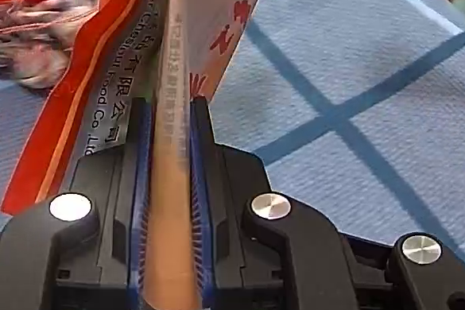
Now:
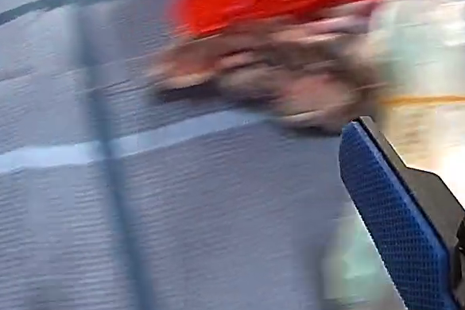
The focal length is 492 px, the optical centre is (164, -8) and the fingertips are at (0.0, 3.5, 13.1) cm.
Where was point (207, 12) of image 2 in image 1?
out of view
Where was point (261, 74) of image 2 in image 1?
[1, 47]
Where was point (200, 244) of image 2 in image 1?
out of view
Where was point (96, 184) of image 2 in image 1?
out of view
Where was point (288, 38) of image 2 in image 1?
[19, 16]
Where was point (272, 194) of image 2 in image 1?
[11, 143]
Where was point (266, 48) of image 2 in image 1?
[6, 26]
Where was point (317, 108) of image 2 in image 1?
[41, 72]
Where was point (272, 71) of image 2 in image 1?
[9, 44]
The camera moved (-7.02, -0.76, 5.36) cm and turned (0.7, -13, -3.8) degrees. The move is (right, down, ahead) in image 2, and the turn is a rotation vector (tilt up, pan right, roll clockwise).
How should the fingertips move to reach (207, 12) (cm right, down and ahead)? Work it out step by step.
Same point in image 1: out of view, so can't triangulate
Depth ≈ 19.9 cm
Right of the camera = (x - centre x) * depth / focal length = (207 - 164) * 19.9 / 492 = 1.7 cm
Down from the camera = (y - centre y) * depth / focal length = (12 - (-8)) * 19.9 / 492 = 0.8 cm
Offset = (right, down, depth) - fingertips = (1.7, 0.8, 19.9) - (0.0, 3.5, 13.1) = (1.7, -2.7, 6.8) cm
Between the fingers? no
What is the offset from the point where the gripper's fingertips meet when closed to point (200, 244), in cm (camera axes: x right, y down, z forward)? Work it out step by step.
Same point in image 1: out of view, so can't triangulate
Depth ≈ 17.0 cm
Right of the camera ≈ 1.4 cm
Down from the camera ≈ 9.6 cm
Offset = (right, down, depth) - fingertips = (1.4, 9.6, 17.0) - (0.0, 3.5, 13.1) = (1.4, 6.1, 3.9) cm
Between the fingers? no
